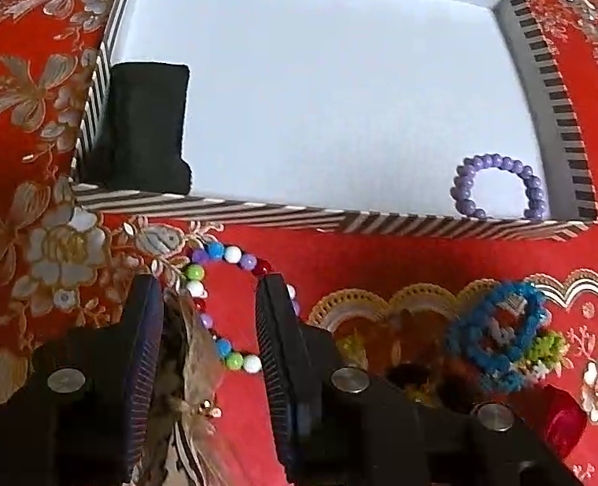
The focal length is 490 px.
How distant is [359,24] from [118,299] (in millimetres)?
265

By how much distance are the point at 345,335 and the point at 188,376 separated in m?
0.09

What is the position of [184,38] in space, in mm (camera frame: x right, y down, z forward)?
(-79, -145, 314)

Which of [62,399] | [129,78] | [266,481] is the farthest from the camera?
[129,78]

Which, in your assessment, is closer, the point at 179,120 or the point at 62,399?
the point at 62,399

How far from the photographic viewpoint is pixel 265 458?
0.24 metres

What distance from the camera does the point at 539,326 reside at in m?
0.29

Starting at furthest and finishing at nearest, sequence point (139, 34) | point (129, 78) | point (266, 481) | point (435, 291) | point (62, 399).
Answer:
point (139, 34), point (435, 291), point (129, 78), point (266, 481), point (62, 399)

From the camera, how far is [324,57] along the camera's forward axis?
32.8 cm

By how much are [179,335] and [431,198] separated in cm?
18.0

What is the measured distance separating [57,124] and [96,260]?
98 millimetres

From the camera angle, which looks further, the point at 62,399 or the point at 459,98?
the point at 459,98

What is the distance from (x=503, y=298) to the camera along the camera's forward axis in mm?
287

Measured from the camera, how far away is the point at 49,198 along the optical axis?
0.26 meters

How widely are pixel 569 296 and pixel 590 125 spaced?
0.539 feet

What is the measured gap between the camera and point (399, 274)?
0.939 feet

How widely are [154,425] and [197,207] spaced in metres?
0.11

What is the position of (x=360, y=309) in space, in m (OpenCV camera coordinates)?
(0.036, 0.038, 0.275)

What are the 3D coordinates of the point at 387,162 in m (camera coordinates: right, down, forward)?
(0.058, -0.050, 0.308)

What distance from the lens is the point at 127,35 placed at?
1.002 feet

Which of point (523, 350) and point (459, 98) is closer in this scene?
point (523, 350)

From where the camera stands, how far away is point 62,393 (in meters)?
0.07

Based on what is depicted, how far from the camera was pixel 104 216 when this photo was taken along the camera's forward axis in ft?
0.87
